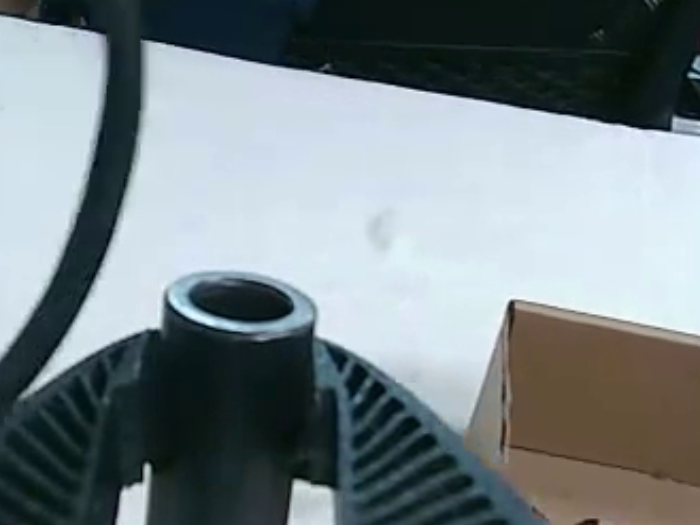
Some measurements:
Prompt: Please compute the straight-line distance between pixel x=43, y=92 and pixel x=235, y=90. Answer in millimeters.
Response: ~93 mm

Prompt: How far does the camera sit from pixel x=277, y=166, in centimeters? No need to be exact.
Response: Looks like 42 cm.

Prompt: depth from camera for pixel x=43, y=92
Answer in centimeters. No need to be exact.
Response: Maybe 43 cm.

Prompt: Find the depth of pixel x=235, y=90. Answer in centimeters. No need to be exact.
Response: 47 cm, roughly.

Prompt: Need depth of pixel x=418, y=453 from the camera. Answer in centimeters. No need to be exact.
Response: 11 cm, roughly.

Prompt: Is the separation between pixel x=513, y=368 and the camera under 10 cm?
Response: no

